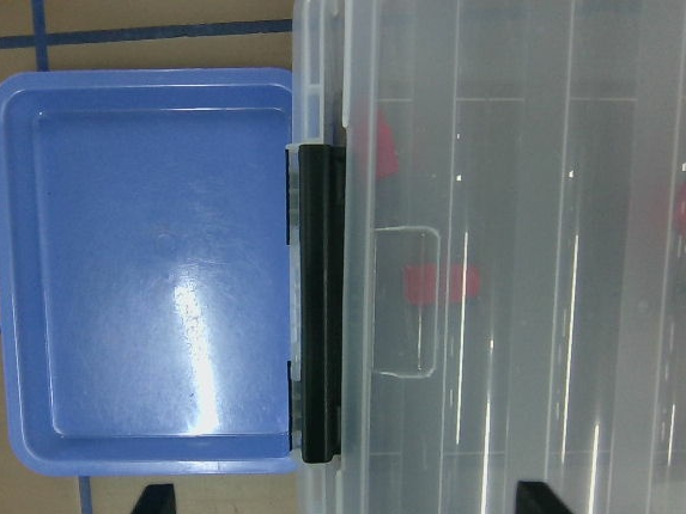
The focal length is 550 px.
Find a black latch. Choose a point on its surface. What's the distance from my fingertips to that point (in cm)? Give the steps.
Where the fingertips would meet: pixel (348, 487), depth: about 16.0 cm
Black latch: pixel (320, 161), depth: about 30.0 cm
Forward = object depth - fingertip depth = 30.0 - 16.0 = 14.0 cm
Right of the fingertips: about -0.5 cm
Down from the fingertips: about -12.6 cm
Straight-line distance = sqrt(forward^2 + right^2 + down^2) = sqrt(14.0^2 + (-0.5)^2 + (-12.6)^2) = 18.8 cm
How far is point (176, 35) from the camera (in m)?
0.461
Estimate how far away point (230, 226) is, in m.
0.474
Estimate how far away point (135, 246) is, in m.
0.476
